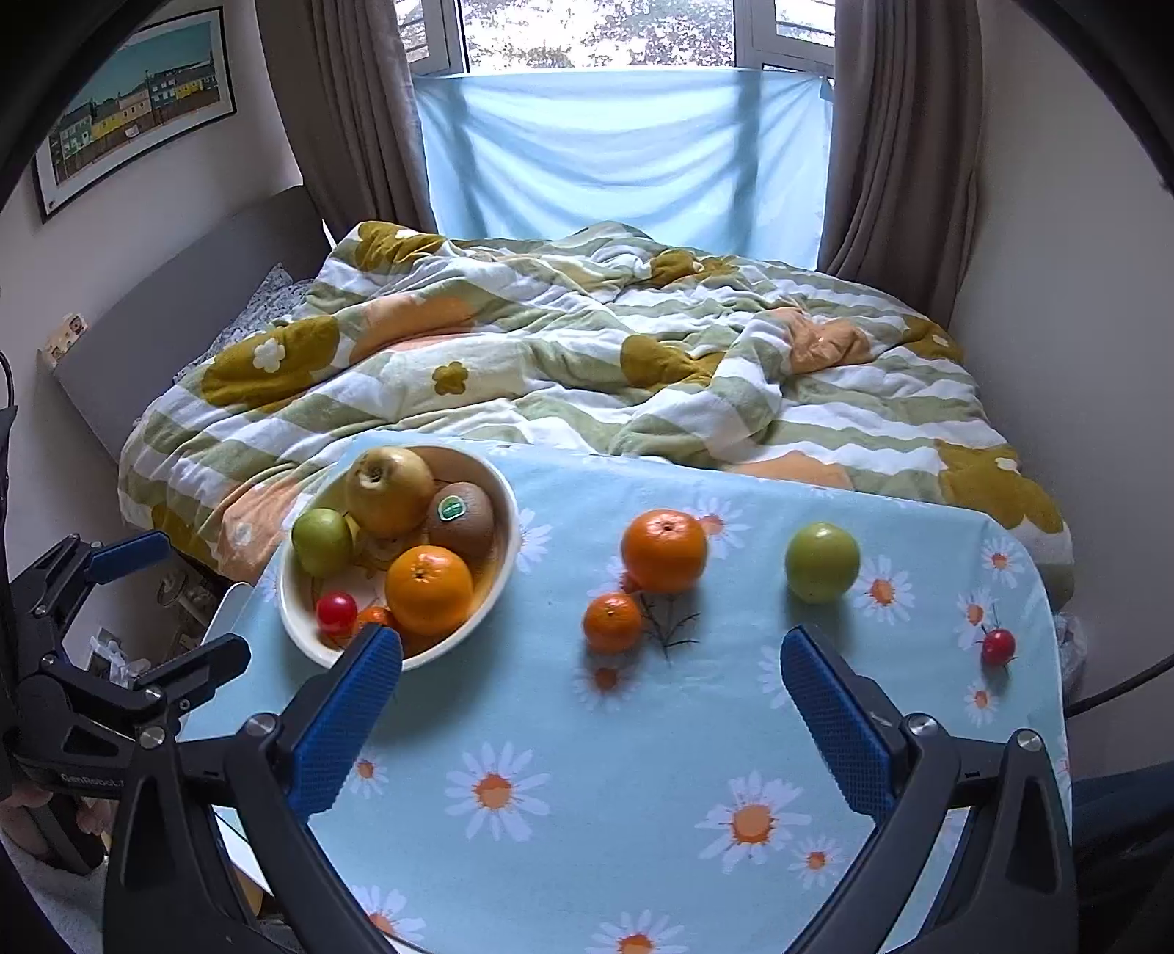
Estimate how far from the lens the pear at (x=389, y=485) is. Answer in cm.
30.2cm.
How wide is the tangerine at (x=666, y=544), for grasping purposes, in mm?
Roughly 55mm.
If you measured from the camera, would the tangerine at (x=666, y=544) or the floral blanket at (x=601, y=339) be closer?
Closer: the tangerine
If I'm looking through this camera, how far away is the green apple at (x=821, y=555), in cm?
26.0cm, roughly.
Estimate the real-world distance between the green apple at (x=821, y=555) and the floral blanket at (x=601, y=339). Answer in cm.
approx 59.2cm
